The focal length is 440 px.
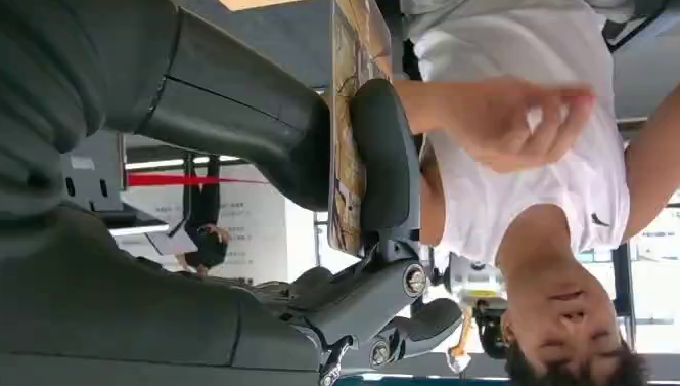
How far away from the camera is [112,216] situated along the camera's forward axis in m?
1.189

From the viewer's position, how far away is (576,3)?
31.06 inches

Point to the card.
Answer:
[343, 99]

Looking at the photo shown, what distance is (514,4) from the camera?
0.781m

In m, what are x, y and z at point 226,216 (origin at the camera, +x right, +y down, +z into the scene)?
(-1.389, 0.291, 5.569)

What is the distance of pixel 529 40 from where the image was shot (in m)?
0.764

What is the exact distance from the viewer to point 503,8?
2.571 feet

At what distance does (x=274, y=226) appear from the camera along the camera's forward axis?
5478 millimetres

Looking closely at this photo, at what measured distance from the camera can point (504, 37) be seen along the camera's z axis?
0.774 m

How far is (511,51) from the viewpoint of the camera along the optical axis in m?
0.769

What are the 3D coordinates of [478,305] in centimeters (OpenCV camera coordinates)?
(59.1, 48.1, 184.8)
